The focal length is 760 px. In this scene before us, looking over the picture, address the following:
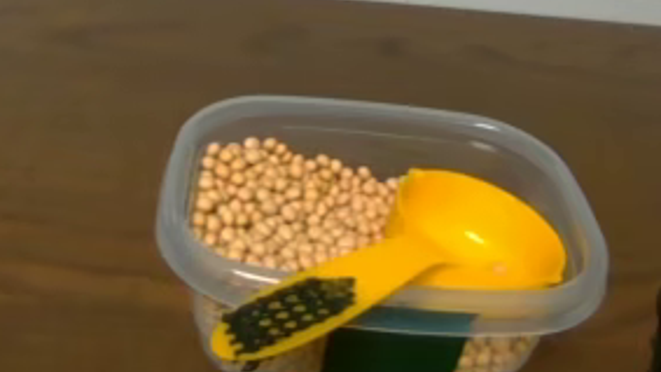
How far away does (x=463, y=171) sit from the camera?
0.341 m

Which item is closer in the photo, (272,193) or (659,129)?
(272,193)

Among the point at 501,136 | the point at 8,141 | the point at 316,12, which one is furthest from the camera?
the point at 316,12

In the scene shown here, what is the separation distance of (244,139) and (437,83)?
0.231 m

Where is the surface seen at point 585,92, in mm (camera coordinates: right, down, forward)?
(175, -66, 540)

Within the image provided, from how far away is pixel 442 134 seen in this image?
0.336m

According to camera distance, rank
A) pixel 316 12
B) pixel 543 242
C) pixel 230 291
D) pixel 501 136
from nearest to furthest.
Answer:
pixel 230 291 < pixel 543 242 < pixel 501 136 < pixel 316 12

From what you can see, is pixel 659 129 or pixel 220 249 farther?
pixel 659 129

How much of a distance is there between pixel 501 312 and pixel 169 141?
0.760 feet

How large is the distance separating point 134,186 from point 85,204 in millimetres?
28

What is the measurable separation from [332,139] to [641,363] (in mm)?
161

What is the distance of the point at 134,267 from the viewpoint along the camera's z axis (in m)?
0.339

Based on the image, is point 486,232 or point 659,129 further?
point 659,129

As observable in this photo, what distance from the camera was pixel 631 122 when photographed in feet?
1.688

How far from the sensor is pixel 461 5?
24.74 inches

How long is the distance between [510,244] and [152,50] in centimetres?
29.5

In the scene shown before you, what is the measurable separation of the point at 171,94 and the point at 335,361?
0.788ft

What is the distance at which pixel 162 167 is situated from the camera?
0.403 m

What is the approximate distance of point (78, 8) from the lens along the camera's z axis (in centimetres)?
54.0

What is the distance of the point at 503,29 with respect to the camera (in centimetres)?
60.7

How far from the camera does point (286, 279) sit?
0.231 meters

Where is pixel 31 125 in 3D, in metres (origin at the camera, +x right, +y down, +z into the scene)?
(-0.170, -0.034, 0.414)

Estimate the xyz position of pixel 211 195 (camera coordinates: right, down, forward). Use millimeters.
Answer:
(-47, 3, 294)
